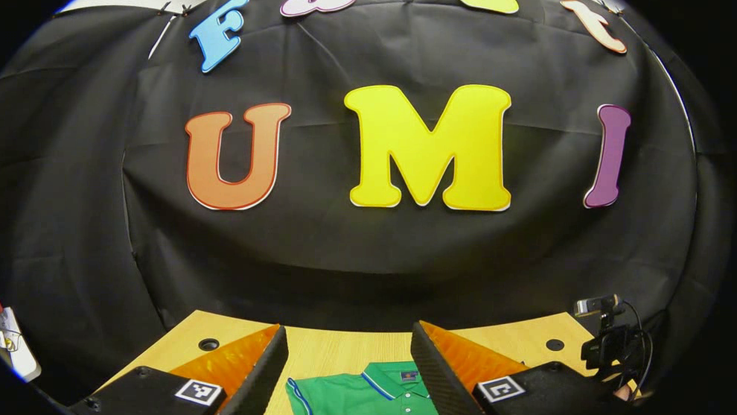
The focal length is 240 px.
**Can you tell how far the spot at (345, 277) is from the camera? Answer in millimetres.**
460 millimetres

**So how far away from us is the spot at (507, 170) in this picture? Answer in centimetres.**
37.5 centimetres

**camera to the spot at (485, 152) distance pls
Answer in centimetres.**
37.5 centimetres

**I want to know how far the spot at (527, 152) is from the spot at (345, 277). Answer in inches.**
18.0 inches

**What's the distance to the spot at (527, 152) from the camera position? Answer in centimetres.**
36.1 centimetres

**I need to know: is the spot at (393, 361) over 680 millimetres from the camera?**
No

